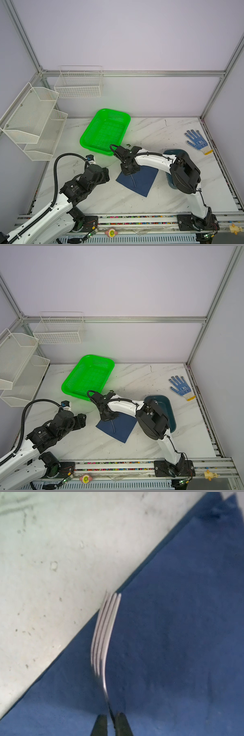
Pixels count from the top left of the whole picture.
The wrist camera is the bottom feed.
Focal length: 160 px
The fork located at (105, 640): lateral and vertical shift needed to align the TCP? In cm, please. 0.1 left; 4.1 up
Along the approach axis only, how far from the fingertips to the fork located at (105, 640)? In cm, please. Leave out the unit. 1.8
